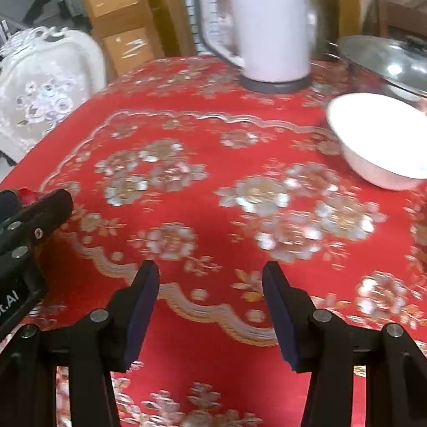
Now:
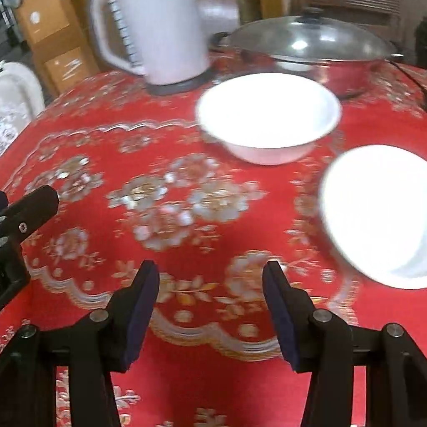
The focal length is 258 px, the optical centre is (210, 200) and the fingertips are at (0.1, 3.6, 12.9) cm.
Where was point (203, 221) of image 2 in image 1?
[333, 237]
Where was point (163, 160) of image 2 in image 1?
[279, 163]
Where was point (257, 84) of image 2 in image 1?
[380, 106]
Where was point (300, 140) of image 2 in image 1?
out of view
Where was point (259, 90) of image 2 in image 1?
[382, 113]
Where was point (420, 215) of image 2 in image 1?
out of view
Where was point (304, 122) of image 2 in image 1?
[420, 155]
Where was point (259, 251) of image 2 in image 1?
[384, 273]
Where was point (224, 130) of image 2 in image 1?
[361, 147]
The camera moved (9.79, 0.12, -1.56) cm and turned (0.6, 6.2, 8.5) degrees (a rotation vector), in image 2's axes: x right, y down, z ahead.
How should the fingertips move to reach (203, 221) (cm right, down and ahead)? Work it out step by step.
In image 1: (333, 237)
Lens distortion: too large to triangulate
Depth: about 24.0 cm
Right of the camera = (x - centre x) * depth / focal length = (203 - 210) * 24.0 / 258 = -0.7 cm
Down from the camera = (y - centre y) * depth / focal length = (221 - 200) * 24.0 / 258 = 2.0 cm
Offset = (right, down, depth) - fingertips = (-0.7, 2.0, 24.0) - (0.1, 3.6, 12.9) = (-0.8, -1.6, 11.1) cm
If I closed now, would that point be between the fingertips? no
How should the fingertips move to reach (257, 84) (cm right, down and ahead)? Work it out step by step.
In image 1: (380, 106)
Lens distortion: too large to triangulate
Depth: about 29.2 cm
Right of the camera: about 5.8 cm
Down from the camera: about -14.4 cm
Offset = (right, down, depth) - fingertips = (5.8, -14.4, 29.2) - (0.1, 3.6, 12.9) = (5.7, -18.0, 16.3) cm
If I closed now, would that point be between the fingertips? no
